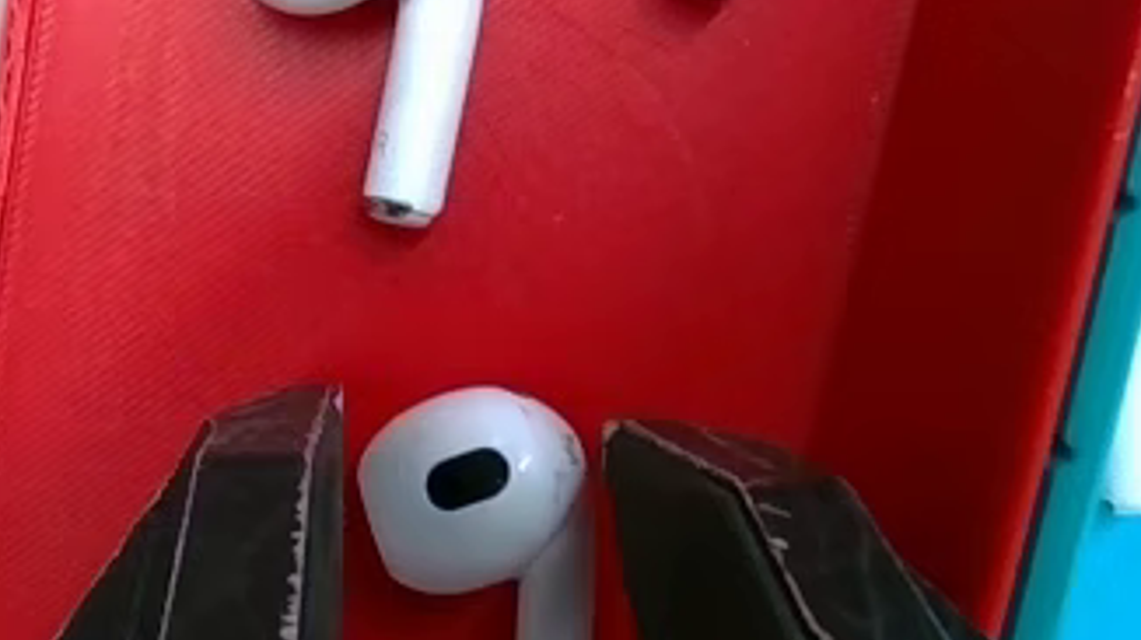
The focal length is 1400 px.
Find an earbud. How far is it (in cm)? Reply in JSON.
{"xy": [474, 484], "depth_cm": 10.8}
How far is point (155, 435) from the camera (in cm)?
11.4
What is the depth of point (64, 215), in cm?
11.3
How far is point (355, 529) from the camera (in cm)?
11.5
